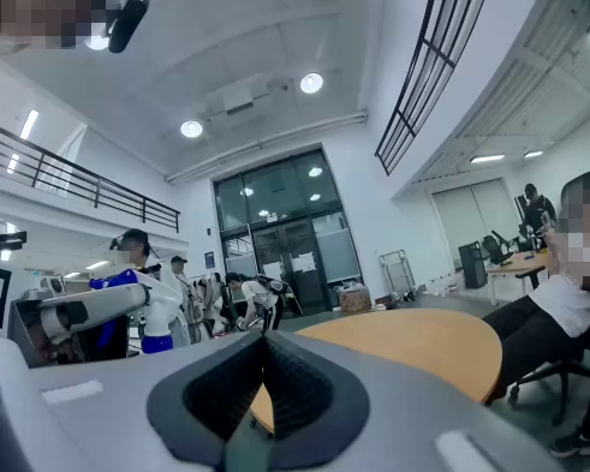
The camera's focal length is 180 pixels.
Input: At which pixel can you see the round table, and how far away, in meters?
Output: [413, 345], 0.49 m
